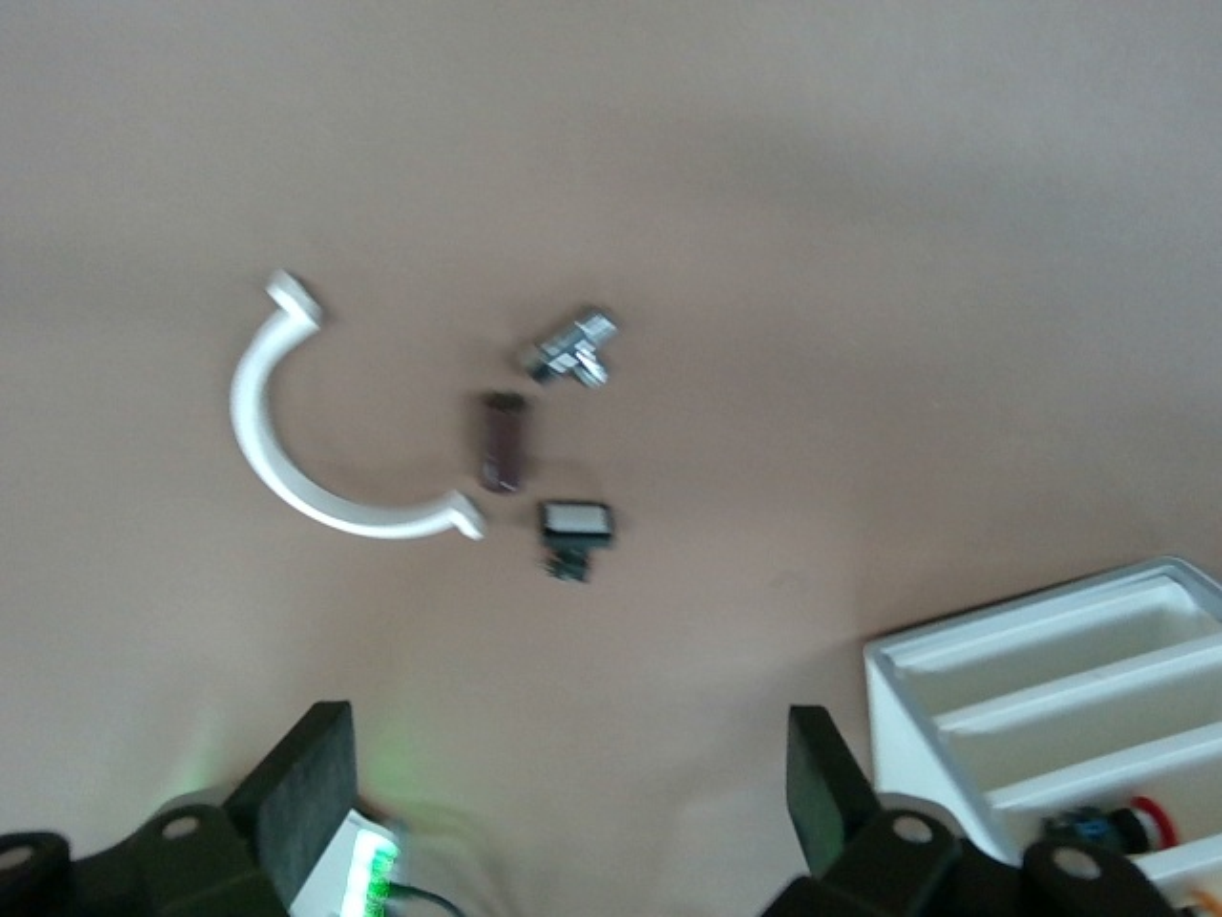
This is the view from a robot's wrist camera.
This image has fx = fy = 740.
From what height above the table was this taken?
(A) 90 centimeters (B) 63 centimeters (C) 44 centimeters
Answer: (C)
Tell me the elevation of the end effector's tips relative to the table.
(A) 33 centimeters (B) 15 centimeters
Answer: (A)
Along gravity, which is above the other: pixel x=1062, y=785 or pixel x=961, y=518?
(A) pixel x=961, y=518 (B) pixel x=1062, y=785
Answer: (B)
